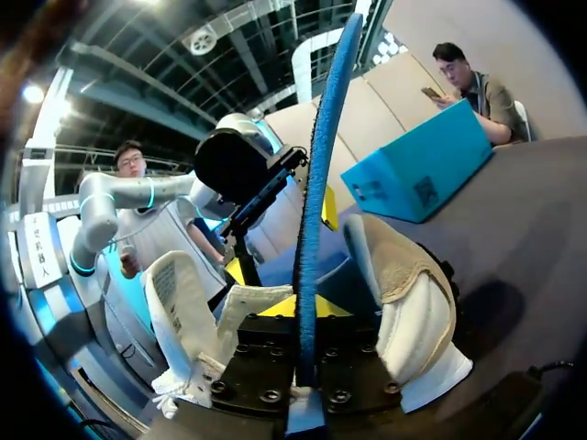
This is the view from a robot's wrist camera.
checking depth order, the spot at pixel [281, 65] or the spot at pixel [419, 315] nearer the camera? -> spot at pixel [419, 315]
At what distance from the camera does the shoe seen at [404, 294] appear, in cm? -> 6.8
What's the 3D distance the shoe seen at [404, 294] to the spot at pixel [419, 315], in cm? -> 1.2
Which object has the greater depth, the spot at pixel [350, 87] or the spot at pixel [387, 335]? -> spot at pixel [350, 87]
